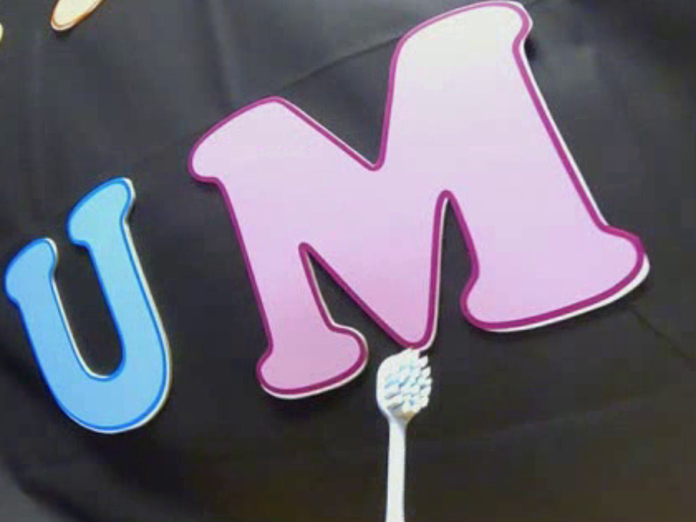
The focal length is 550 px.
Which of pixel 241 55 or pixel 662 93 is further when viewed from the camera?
pixel 241 55

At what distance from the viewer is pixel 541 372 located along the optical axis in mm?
395

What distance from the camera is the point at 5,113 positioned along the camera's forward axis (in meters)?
0.697

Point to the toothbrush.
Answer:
[396, 493]

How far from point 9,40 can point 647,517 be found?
3.847 ft

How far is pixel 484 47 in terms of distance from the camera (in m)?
0.397

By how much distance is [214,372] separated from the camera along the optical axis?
526 mm

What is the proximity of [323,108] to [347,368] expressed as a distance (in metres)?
0.263

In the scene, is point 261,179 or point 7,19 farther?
point 7,19

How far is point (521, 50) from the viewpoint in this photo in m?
0.386

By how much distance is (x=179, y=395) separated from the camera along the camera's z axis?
55.0 cm

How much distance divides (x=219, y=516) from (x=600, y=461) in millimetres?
452

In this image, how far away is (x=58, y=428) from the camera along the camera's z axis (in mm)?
639

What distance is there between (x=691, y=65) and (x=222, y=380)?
1.776ft

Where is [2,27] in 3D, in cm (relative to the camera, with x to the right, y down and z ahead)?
(-64.3, -50.3, 73.7)

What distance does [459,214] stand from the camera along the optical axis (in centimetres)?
40.8

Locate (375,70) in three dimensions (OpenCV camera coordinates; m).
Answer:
(0.021, -0.189, 0.438)
